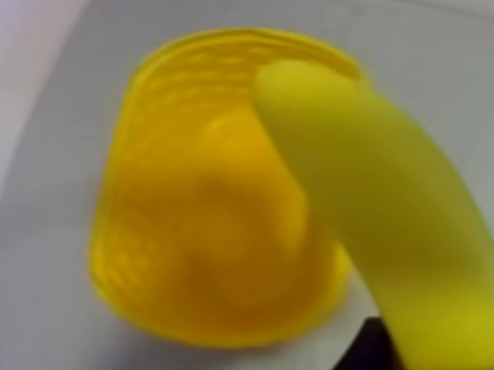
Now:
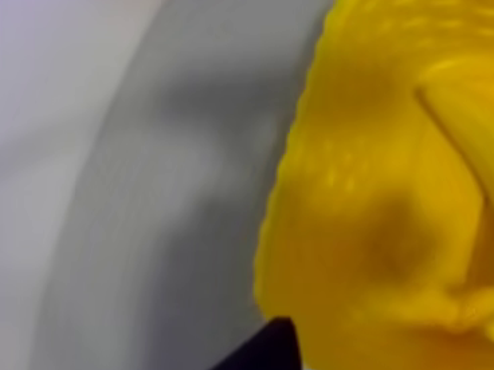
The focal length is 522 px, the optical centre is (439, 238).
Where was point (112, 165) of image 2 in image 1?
[13, 228]
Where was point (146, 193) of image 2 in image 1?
[38, 246]
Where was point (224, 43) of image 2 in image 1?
[86, 133]
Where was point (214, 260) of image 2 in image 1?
[84, 289]
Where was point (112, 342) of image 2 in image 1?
[18, 360]
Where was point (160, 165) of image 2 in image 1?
[46, 225]
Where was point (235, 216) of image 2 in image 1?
hidden
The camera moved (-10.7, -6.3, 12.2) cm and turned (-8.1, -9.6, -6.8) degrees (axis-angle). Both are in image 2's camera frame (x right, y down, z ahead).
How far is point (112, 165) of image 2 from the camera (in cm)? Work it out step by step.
Same point in image 1: (13, 228)
Lens distortion: too large to triangulate
Depth by eye ~ 34.1 cm
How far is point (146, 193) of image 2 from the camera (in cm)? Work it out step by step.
Same point in image 1: (38, 246)
Lens distortion: too large to triangulate
Depth by eye ~ 34.1 cm
